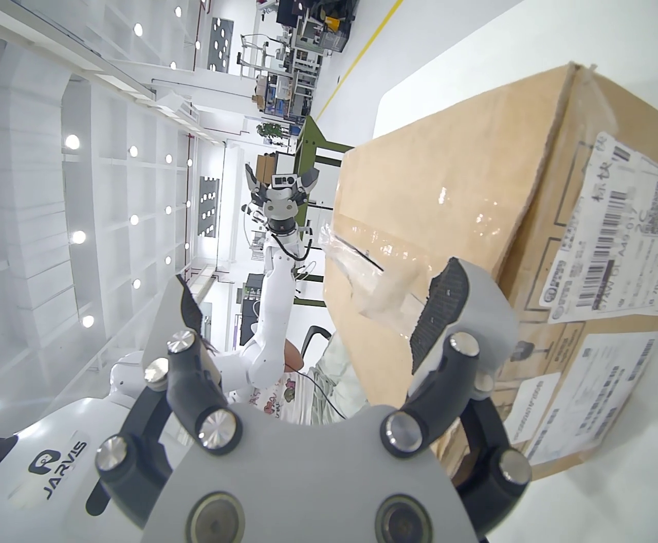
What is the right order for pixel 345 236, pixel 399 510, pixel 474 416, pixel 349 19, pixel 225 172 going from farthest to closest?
pixel 225 172
pixel 349 19
pixel 345 236
pixel 474 416
pixel 399 510

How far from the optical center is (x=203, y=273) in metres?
6.416

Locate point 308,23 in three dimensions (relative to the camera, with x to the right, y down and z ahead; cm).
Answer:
(-11.7, -336.3, 327.8)

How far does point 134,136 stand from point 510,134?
6.233 m

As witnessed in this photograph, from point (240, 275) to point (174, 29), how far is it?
544.7cm

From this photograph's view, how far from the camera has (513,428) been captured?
0.387 ft

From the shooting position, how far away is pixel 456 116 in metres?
0.135

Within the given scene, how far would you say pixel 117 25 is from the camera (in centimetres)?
350.2

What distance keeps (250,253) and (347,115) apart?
422.8cm

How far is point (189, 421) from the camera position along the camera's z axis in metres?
0.059

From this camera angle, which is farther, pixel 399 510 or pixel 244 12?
pixel 244 12

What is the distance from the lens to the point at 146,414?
0.218ft

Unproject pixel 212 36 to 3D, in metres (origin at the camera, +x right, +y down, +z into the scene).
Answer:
(-2.305, -4.919, 5.079)

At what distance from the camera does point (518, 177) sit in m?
0.095

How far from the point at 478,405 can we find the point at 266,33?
21.137 feet

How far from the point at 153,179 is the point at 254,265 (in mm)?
2892

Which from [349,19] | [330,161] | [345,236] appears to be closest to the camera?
[345,236]

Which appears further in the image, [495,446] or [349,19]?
[349,19]

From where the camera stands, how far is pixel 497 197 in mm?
104

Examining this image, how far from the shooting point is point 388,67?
2.006 meters

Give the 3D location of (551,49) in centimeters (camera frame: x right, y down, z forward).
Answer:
(23.9, -21.5, 21.3)

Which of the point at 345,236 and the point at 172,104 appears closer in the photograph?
the point at 345,236

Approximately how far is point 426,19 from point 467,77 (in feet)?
6.142
